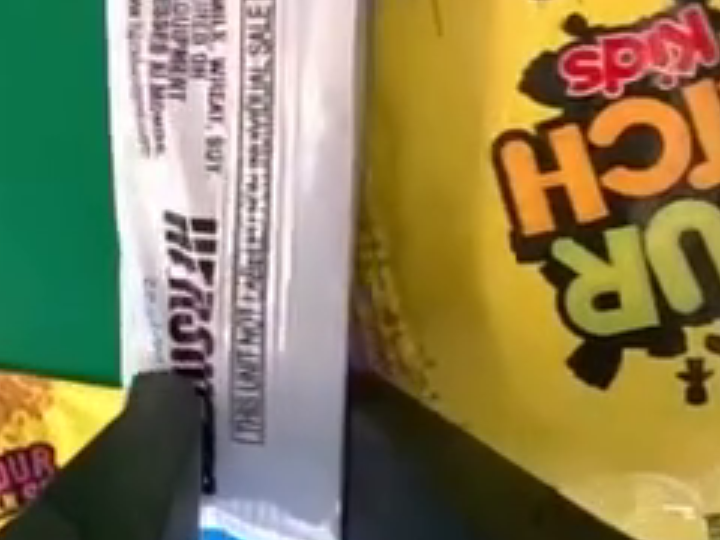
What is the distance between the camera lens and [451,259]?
10.3cm

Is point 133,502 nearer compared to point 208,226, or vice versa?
point 133,502

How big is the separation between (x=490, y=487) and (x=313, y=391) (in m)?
0.027

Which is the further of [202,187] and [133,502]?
[202,187]

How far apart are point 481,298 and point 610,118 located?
0.021 m

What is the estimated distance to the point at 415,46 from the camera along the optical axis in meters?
0.100

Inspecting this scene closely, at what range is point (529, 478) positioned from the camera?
82 mm

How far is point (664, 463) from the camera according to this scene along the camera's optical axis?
0.344 ft

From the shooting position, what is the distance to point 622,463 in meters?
0.105

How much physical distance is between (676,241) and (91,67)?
2.54 inches

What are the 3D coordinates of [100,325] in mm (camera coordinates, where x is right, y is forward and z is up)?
(-31, 114, -7)

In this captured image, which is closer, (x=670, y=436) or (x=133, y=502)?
(x=133, y=502)

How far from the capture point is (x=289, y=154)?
0.322 feet

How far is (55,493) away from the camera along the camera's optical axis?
7.2 cm

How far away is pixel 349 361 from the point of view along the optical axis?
0.104 meters

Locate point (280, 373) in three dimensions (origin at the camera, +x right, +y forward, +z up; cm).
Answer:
(-0.9, 10.2, -1.1)

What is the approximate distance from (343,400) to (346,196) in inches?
0.82

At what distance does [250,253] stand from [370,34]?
25 millimetres

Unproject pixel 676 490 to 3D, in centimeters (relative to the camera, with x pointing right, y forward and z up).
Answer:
(3.1, 10.5, -2.2)

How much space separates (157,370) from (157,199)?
19mm

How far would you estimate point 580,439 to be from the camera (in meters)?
0.105
